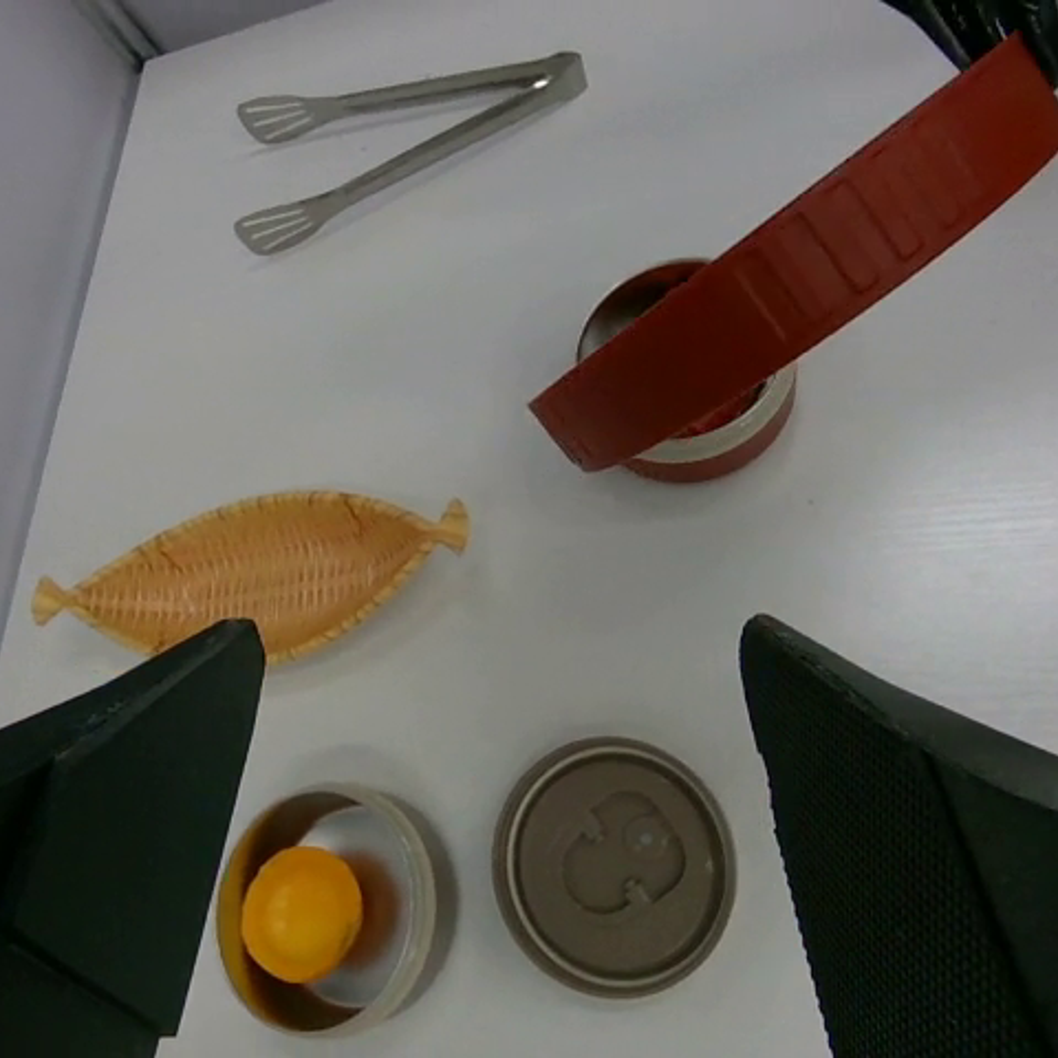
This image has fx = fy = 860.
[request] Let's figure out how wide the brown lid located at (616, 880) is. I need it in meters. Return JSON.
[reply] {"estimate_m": 0.115}
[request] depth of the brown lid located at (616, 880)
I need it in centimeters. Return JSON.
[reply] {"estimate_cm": 41.2}
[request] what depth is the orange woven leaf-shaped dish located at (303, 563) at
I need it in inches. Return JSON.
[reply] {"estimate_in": 21.0}
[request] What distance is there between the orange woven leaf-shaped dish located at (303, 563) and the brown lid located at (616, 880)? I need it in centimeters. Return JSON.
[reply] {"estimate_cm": 25.9}
